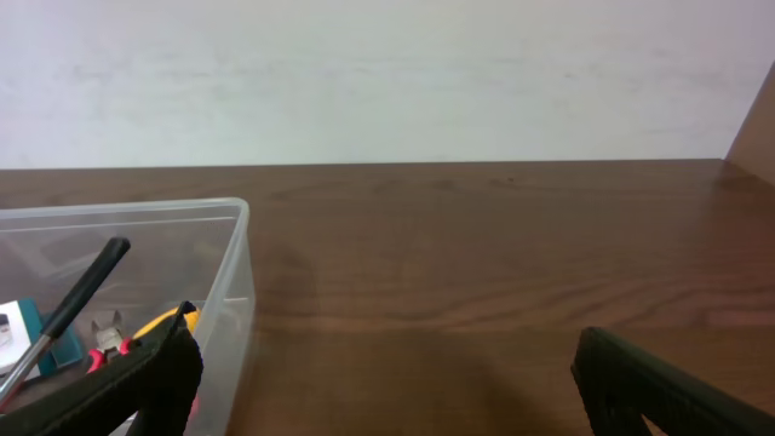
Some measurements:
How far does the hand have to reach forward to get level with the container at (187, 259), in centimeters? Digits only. 21.5
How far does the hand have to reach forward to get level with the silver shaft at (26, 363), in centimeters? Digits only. 12.5
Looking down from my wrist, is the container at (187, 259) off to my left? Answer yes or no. yes
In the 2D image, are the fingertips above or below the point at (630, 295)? below
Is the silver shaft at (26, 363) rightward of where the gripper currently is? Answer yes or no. no
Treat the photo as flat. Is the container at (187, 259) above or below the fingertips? above
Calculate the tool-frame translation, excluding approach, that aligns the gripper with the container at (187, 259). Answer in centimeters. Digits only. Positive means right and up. -16.9, -10.1
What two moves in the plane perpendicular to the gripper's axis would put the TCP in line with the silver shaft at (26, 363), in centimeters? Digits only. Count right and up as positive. -24.3, -13.0
